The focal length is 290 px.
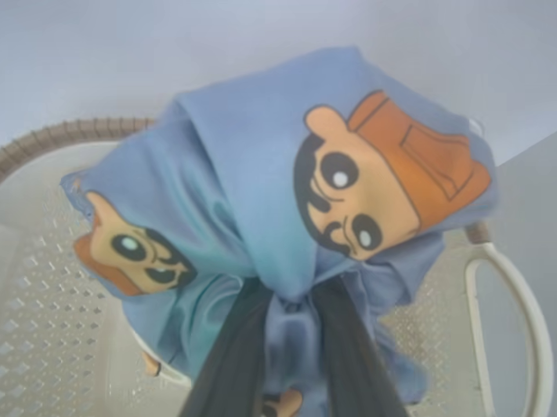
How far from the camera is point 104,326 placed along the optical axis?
0.210 meters

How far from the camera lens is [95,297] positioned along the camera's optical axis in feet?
0.662

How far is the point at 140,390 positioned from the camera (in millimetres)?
224

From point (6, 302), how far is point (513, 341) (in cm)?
38.2

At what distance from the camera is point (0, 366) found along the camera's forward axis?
14.0 cm

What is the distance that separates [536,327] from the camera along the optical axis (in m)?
0.134

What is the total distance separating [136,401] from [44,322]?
101 millimetres

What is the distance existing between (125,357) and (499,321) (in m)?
0.333

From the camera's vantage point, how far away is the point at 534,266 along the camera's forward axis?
26.0 centimetres

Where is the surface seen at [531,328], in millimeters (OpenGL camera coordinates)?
(134, -64, -136)

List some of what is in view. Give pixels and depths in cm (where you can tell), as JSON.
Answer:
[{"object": "light-blue clothes", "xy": [290, 191]}, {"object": "cream basket", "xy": [18, 289], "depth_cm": 14.9}]

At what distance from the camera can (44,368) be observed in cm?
16.3

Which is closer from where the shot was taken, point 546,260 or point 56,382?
point 56,382

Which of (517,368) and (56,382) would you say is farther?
(517,368)

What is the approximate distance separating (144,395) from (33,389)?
0.089 meters

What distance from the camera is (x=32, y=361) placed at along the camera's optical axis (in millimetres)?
157

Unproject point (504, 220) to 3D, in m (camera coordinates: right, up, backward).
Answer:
(0.238, -0.013, -0.275)
